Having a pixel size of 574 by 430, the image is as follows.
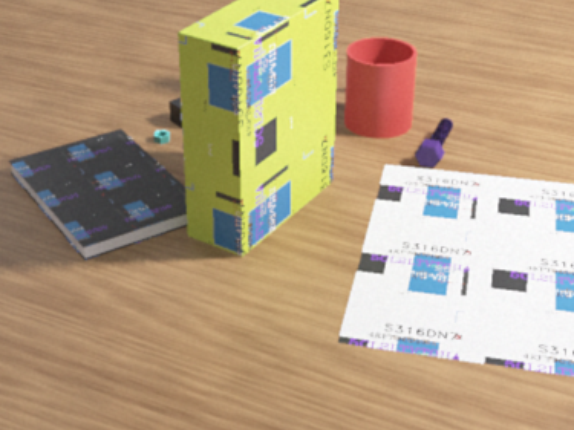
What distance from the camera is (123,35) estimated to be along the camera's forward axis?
4.659ft

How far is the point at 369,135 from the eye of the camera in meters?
1.18

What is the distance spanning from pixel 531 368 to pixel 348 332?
14.8 centimetres

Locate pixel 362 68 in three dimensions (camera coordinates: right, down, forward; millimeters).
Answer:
(79, -155, 1147)

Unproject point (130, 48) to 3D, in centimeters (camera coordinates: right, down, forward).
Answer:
(-20.0, -21.4, 138.7)

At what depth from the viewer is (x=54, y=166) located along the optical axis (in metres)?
1.10

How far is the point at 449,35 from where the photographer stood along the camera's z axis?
1421 mm

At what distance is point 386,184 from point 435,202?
5.7 cm

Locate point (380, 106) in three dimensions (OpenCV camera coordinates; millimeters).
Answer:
(100, -116, 1163)

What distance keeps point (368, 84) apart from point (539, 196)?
8.42 inches

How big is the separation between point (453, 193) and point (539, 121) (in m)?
0.19

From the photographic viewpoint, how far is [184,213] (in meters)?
1.03

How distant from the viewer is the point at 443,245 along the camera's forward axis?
1009mm

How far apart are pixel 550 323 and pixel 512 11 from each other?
2.272ft

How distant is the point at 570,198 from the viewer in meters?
1.08

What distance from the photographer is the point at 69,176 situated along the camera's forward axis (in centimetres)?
108.3

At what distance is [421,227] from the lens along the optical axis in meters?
1.03

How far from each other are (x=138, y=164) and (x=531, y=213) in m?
0.39
